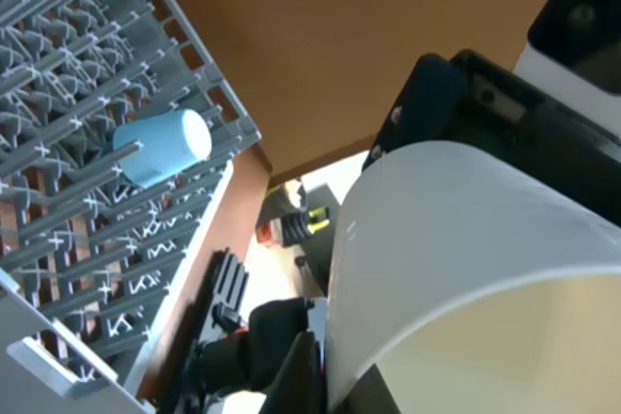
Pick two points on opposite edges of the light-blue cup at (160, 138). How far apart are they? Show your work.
Real span ≈ 6.7 cm
Edges: (152, 116), (174, 173)
Span in pixels = √((174 − 152)² + (173 − 116)²) = 61 px
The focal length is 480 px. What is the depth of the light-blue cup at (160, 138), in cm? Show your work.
Depth = focal length × real span / span in pixels = 480 × 6.7 / 61 = 52.7 cm
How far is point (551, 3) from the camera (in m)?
0.17
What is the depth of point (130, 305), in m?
0.47
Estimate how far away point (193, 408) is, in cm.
48.6
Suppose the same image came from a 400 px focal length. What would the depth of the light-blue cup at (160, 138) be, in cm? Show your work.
Depth = focal length × real span / span in pixels = 400 × 6.7 / 61 = 43.9 cm
